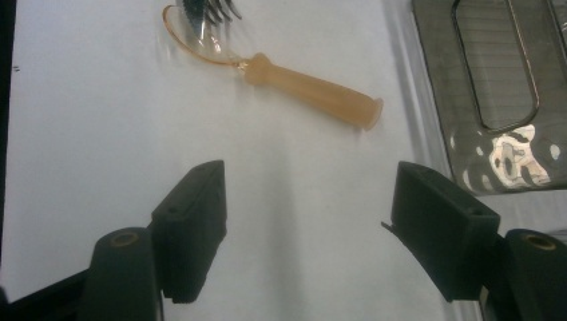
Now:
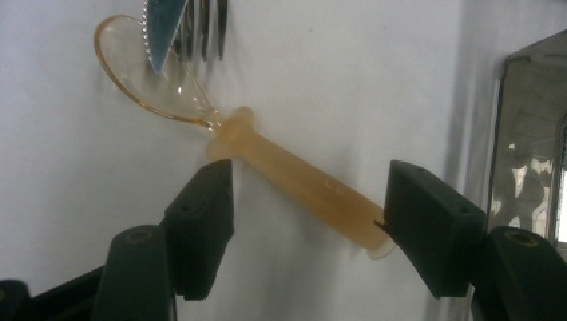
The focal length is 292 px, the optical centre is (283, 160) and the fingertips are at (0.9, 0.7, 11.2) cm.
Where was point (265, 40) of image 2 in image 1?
[258, 13]
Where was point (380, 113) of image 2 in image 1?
[345, 45]
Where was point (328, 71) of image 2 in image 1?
[303, 25]
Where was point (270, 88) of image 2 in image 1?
[271, 40]
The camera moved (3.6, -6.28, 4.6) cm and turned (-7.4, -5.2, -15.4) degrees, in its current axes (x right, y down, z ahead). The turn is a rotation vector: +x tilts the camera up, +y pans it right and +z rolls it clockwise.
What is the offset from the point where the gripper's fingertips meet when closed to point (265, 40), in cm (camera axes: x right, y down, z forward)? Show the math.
In image 1: (258, 13)
Lens distortion: small
Corrected for the turn = (258, 13) rotated by (7.4, 5.2, 15.4) degrees = (332, -36)
Shift in y = -36 - 40 = -76 px
Pixels from centre = -36 - 160 = -196 px
Depth = (focal length · move down - pixels from centre · move ahead) / shift = (292 · (-6.28) - (-196) · 4.6) / (-76) = (-1833.76 - (-901.6)) / (-76) = -932.16 / (-76) = 12.3 cm
Right of the camera = (x - centre x) · depth / focal length = (265 - 283) · 12.3 / 292 = -0.8 cm
Down from the camera = (y - centre y) · depth / focal length = (40 - 160) · 12.3 / 292 = -5.1 cm
Offset = (right, down, depth) - fingertips = (-0.8, -5.1, 12.3) - (0.9, 0.7, 11.2) = (-1.7, -5.8, 1.1) cm
Between the fingers? no
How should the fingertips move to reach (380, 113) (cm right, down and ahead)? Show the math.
In image 1: (345, 45)
Lens distortion: small
Corrected for the turn = (345, 45) rotated by (7.4, 5.2, 15.4) degrees = (414, 22)
Shift in y = 22 - 113 = -91 px
Pixels from centre = 22 - 160 = -138 px
Depth = (focal length · move down - pixels from centre · move ahead) / shift = (292 · (-6.28) - (-138) · 4.6) / (-91) = (-1833.76 - (-634.8)) / (-91) = -1198.96 / (-91) = 13.2 cm
Right of the camera = (x - centre x) · depth / focal length = (380 - 283) · 13.2 / 292 = 4.4 cm
Down from the camera = (y - centre y) · depth / focal length = (113 - 160) · 13.2 / 292 = -2.1 cm
Offset = (right, down, depth) - fingertips = (4.4, -2.1, 13.2) - (0.9, 0.7, 11.2) = (3.5, -2.8, 2.0) cm
Between the fingers? no
